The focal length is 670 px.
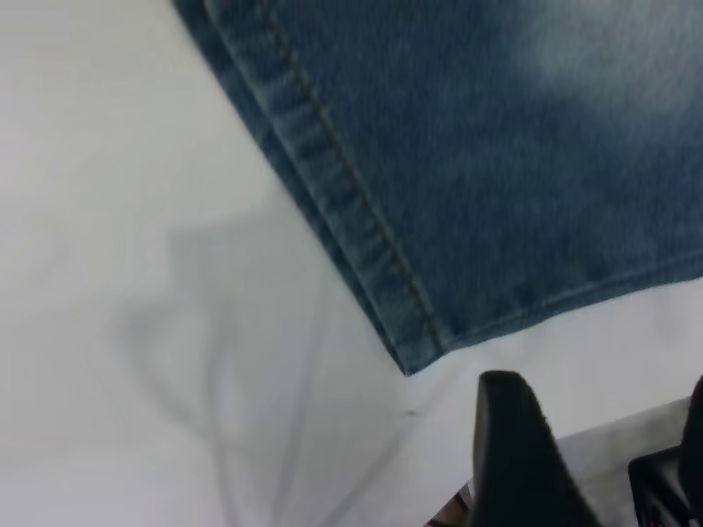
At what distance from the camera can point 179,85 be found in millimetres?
232

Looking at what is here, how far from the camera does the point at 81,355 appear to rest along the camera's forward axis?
0.260 m

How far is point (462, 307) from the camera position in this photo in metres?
0.265

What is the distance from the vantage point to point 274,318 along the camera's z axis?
264mm

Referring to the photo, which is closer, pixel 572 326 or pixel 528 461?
pixel 528 461

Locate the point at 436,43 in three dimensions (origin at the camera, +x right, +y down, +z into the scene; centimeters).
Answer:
(2.7, -8.0, 23.3)

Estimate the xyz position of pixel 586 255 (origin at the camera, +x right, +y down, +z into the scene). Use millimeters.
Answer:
(88, -7, 263)

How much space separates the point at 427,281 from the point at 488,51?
0.086 metres

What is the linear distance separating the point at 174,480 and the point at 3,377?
0.078 meters

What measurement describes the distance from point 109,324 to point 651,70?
0.723ft

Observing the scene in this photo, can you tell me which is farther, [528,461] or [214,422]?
[214,422]

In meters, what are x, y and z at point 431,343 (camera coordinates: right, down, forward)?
(0.029, 0.028, 0.268)

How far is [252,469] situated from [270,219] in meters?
0.109

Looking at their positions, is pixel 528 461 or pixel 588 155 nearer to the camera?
pixel 528 461

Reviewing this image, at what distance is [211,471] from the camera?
11.15 inches

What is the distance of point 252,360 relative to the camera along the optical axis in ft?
0.881

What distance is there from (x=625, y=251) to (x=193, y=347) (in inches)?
6.79

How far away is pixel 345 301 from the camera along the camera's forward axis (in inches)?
10.40

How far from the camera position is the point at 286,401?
0.276 metres

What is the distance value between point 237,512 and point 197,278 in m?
0.107

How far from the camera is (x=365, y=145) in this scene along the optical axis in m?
0.242
